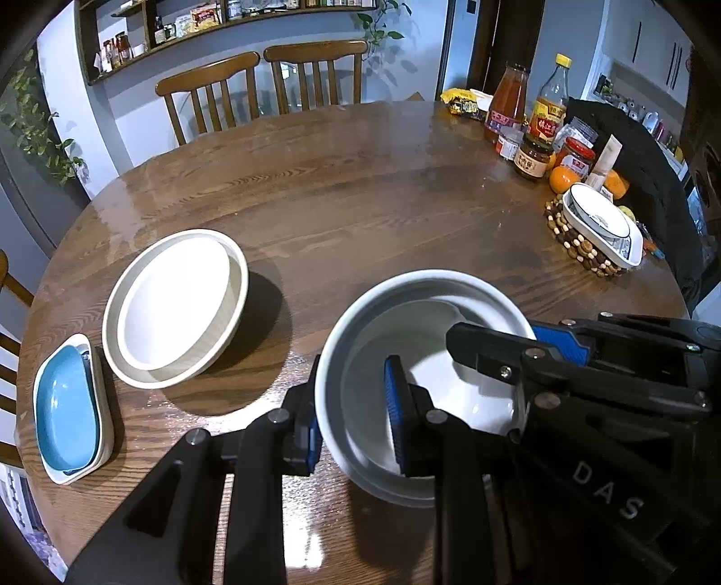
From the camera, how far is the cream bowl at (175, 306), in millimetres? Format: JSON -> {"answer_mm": 173}
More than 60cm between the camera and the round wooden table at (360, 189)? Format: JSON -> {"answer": false}
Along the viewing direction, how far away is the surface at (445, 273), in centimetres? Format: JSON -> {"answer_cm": 9.1}
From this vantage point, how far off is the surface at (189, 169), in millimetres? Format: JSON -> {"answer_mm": 366}
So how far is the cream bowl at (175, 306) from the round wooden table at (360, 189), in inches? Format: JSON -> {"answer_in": 9.6}
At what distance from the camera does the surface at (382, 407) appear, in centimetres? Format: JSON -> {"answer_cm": 11.3}
